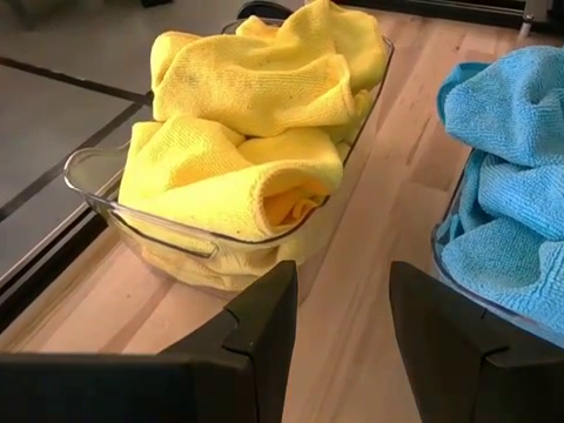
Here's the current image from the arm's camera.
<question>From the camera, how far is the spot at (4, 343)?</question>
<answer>I'd say 30.0 centimetres.</answer>
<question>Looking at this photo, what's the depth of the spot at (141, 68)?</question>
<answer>238.1 centimetres from the camera.</answer>
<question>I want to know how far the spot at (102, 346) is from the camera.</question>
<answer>28.8 centimetres from the camera.</answer>
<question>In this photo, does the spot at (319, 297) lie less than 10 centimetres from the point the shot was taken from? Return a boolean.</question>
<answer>False</answer>
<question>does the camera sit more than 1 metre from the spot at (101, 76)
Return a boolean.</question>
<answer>True</answer>
